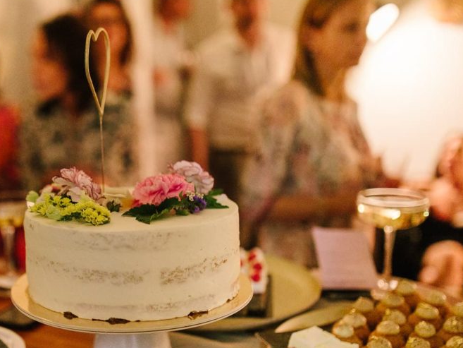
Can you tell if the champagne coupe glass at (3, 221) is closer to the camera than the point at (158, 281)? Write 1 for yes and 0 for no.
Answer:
0
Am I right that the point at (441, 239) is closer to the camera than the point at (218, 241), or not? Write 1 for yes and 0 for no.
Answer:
0
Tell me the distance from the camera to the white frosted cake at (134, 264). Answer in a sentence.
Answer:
In camera coordinates, the white frosted cake at (134, 264) has a depth of 34.2 inches.
